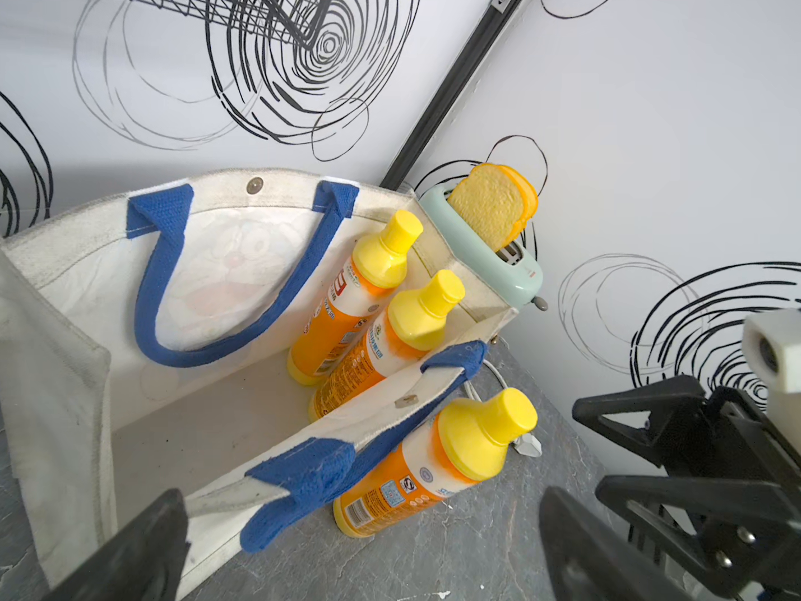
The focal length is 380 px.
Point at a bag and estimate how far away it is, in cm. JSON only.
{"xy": [147, 313], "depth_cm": 25.2}
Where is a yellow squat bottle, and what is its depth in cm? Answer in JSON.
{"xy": [453, 453], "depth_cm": 26.0}
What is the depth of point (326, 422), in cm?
23.1
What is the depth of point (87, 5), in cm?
32.5
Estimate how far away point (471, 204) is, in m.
0.57
